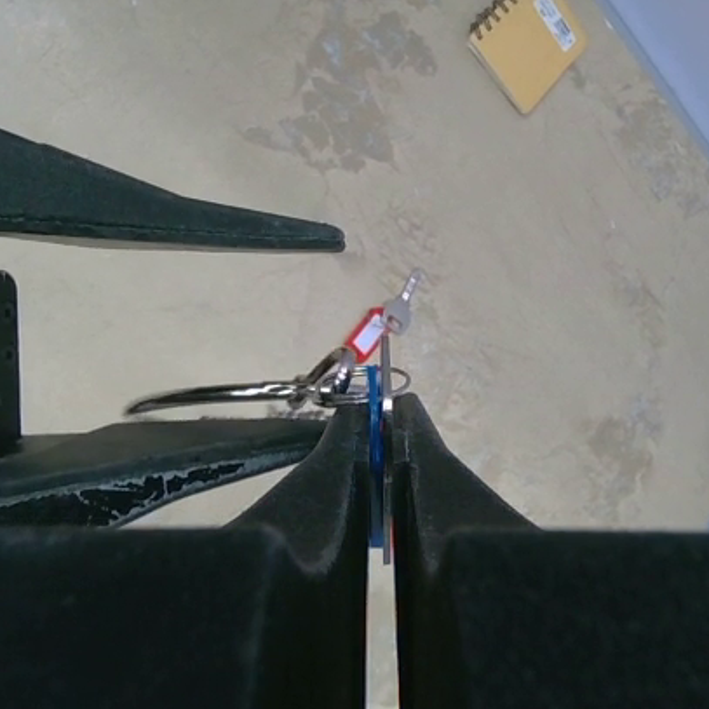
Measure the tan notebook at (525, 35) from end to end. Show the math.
Physical size: about 8.5 cm
Endpoints: (493, 1), (561, 73)
Size in the image = sqrt((561 - 493)^2 + (73 - 1)^2) = 99 px
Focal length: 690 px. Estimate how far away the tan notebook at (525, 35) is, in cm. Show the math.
Distance = focal length * physical size / size in the image = 690 * 8.5 / 99 = 59.2 cm
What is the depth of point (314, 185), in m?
0.498
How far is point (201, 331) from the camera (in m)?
0.460
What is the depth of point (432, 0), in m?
0.544
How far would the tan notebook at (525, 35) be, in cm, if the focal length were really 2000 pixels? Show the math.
Distance = focal length * physical size / size in the image = 2000 * 8.5 / 99 = 171.7 cm
